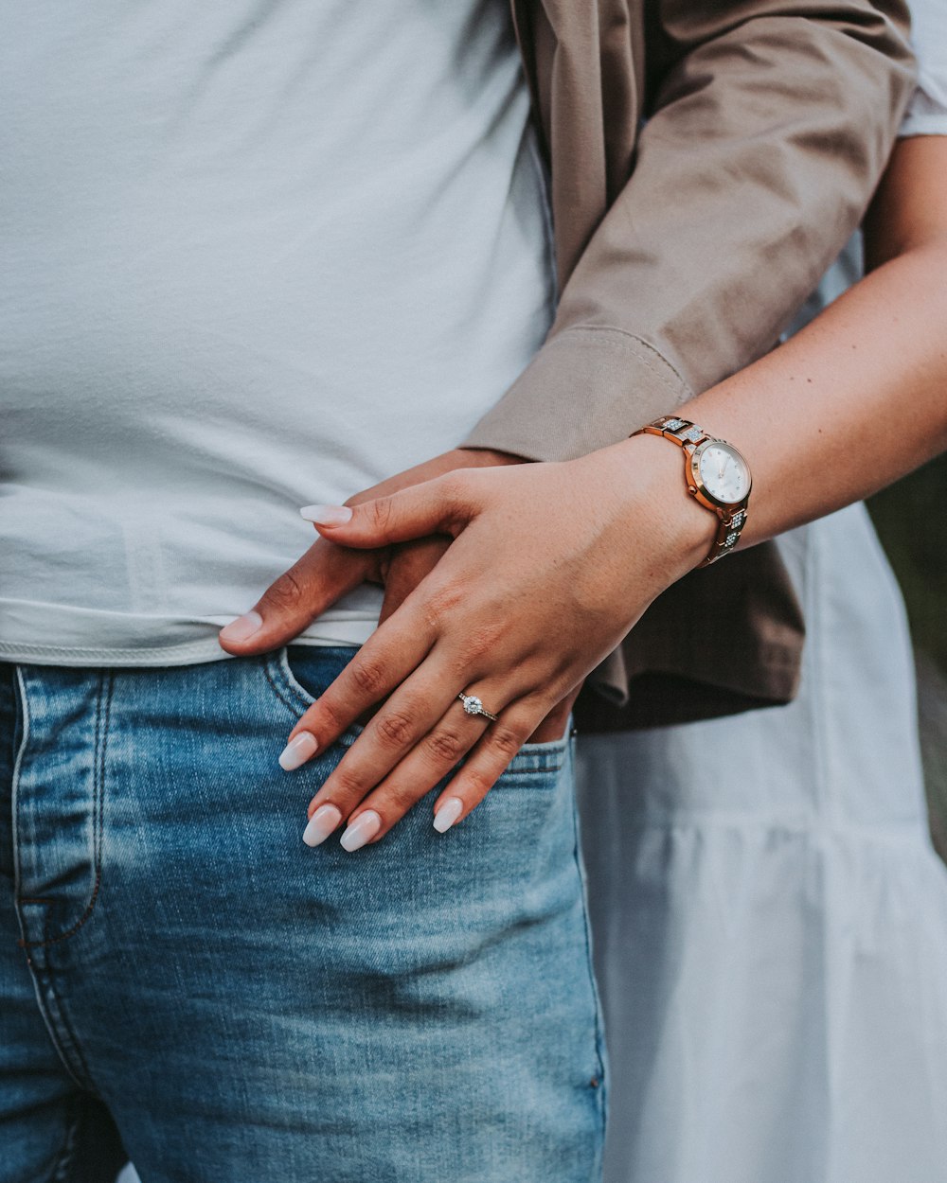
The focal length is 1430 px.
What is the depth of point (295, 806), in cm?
54.9
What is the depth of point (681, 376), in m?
0.583
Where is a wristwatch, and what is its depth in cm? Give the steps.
Location: (710, 478)
Edges: (673, 415), (739, 538)
Size in pixels = sqrt((739 - 673)^2 + (538 - 415)^2) = 140 px
True size ≈ 5.3 cm
Depth = focal length * true size / size in pixels = 1430 * 5.3 / 140 = 54.1 cm
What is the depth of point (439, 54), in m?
0.615
